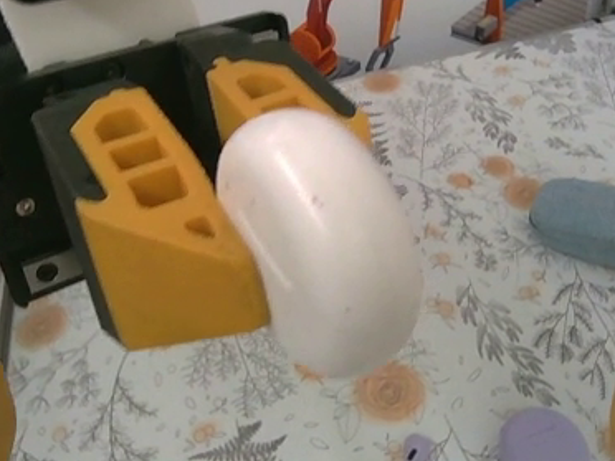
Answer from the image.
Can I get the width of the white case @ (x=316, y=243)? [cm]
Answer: 2.8 centimeters
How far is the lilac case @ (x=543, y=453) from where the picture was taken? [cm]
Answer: 36.5 centimeters
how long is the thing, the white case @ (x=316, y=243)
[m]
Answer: 0.047 meters
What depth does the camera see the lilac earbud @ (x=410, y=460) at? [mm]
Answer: 381 millimeters
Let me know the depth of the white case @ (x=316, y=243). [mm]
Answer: 100 millimeters
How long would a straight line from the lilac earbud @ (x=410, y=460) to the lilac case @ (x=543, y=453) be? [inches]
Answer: 2.9 inches
